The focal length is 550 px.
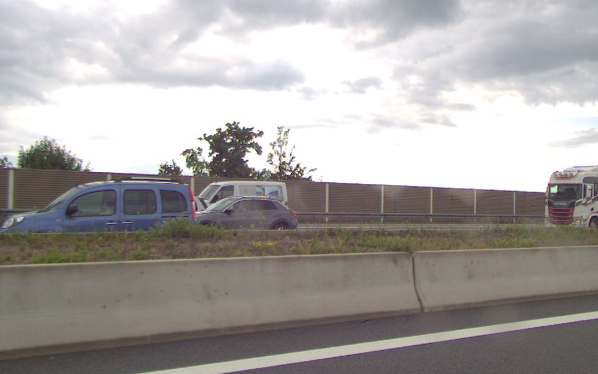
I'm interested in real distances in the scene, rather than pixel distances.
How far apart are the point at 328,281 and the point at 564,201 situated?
3012 cm

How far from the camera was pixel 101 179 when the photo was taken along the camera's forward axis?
31.7m

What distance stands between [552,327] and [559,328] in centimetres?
31

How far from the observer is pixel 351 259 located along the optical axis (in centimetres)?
717

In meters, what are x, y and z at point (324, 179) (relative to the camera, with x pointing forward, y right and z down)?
(39.30, 1.85, -0.49)

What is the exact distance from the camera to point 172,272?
6.02 meters

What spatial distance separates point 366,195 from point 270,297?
35037 millimetres

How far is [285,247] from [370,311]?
69.9 inches

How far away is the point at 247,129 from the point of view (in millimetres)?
42578

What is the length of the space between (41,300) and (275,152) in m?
39.3

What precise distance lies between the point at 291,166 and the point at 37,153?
1776cm

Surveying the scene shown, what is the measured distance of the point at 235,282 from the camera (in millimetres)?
6358

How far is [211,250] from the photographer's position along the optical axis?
7720 mm

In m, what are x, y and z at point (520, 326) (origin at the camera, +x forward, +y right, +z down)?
(6.66, 2.75, 1.66)

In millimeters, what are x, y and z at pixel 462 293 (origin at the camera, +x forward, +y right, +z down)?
(7946, 2404, 1507)

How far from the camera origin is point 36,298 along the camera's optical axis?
5.29 meters

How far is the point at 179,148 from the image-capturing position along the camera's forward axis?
5086 centimetres

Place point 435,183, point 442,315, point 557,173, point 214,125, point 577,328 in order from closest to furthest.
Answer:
point 577,328, point 442,315, point 557,173, point 214,125, point 435,183

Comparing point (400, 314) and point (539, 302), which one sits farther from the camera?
point (539, 302)

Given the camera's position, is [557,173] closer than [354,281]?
No

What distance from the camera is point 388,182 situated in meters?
42.1

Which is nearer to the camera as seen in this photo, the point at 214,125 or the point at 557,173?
the point at 557,173

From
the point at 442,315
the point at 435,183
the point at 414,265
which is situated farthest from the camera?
the point at 435,183
